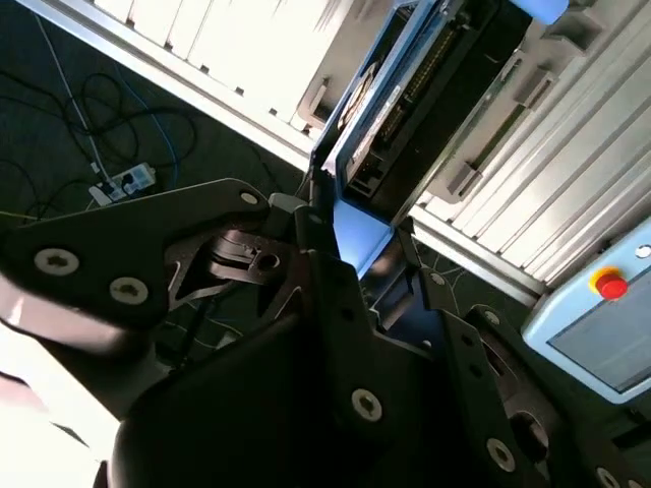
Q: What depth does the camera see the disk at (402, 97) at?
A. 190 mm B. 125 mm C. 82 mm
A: B
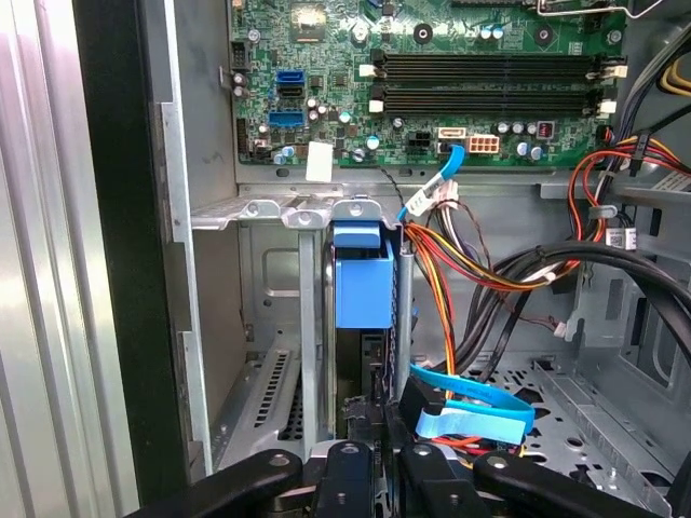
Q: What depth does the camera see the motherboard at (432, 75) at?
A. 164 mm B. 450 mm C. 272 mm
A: C
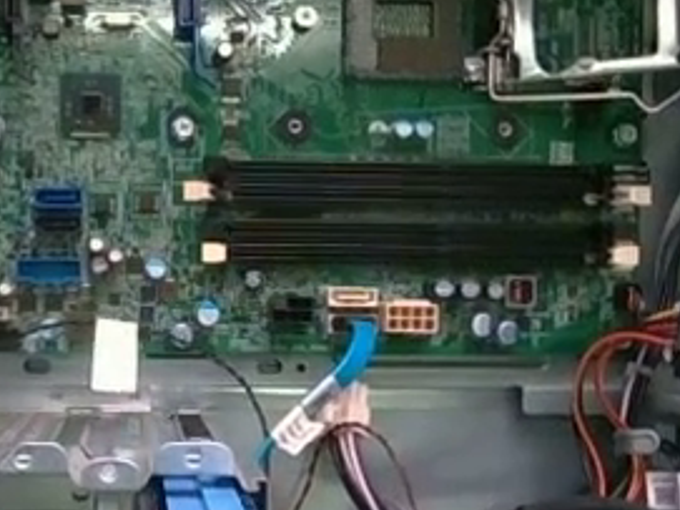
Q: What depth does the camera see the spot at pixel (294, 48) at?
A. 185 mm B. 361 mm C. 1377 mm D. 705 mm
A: B
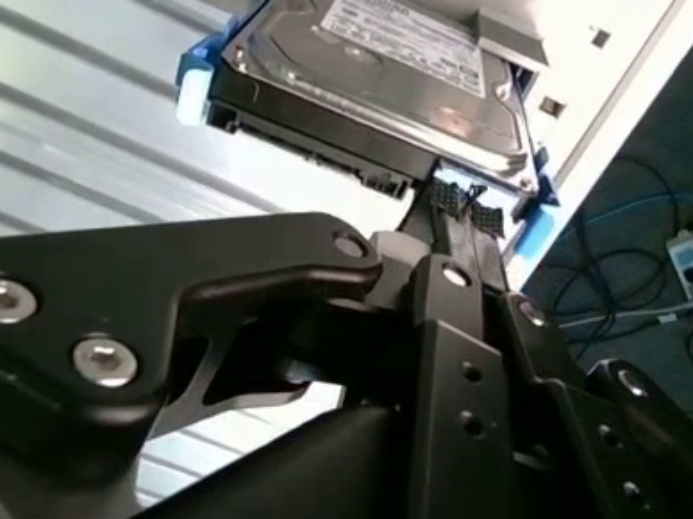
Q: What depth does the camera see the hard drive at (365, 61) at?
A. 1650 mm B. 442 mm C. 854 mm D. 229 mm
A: D
